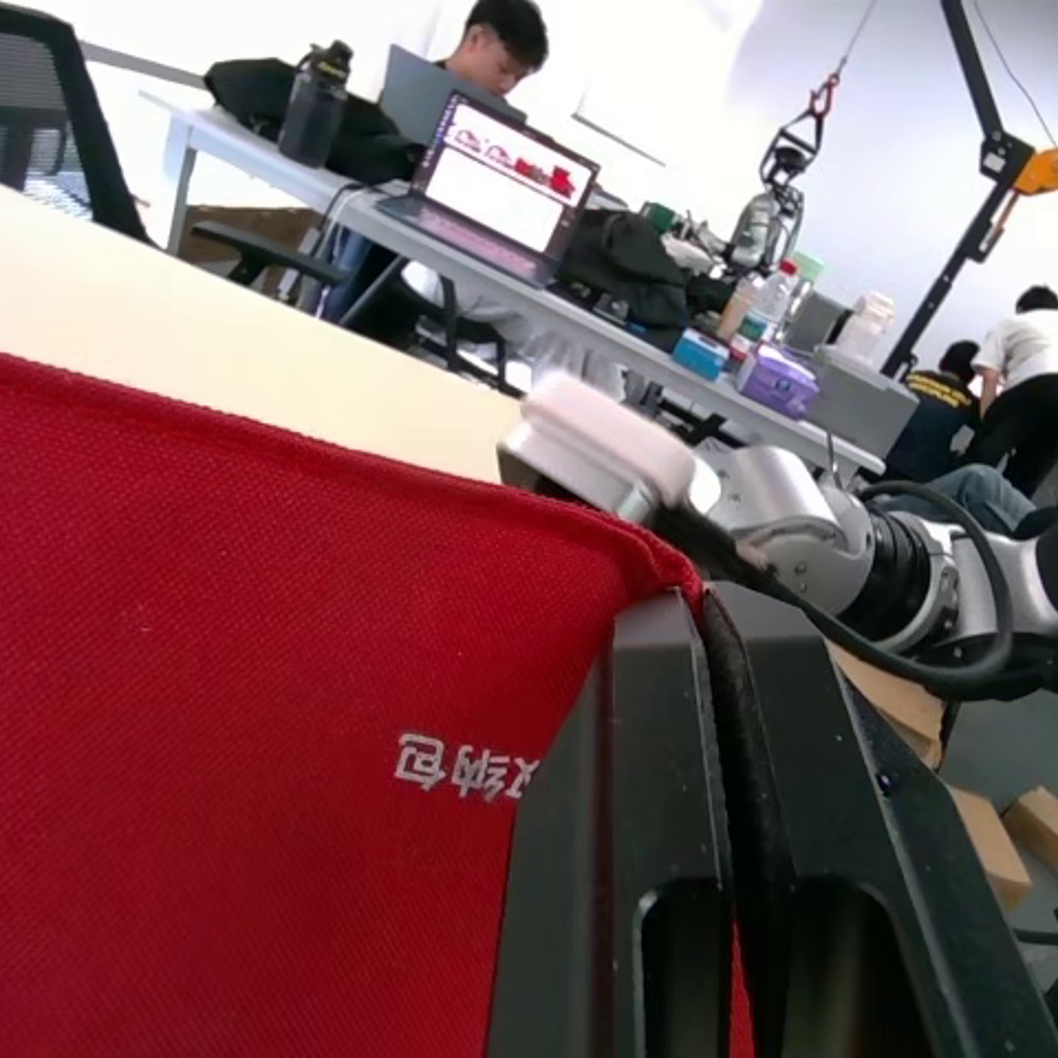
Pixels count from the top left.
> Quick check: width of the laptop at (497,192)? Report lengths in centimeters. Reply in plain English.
Measured across, the laptop at (497,192) comes to 27.2 cm.
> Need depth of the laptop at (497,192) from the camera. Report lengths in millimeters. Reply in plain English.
Relative to the camera, the laptop at (497,192) sits at a depth of 1462 mm.
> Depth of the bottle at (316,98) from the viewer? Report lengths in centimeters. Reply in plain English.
From the lens, the bottle at (316,98) is about 128.9 cm away.
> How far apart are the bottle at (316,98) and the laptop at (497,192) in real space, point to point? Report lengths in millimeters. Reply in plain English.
The bottle at (316,98) and the laptop at (497,192) are 312 mm apart.
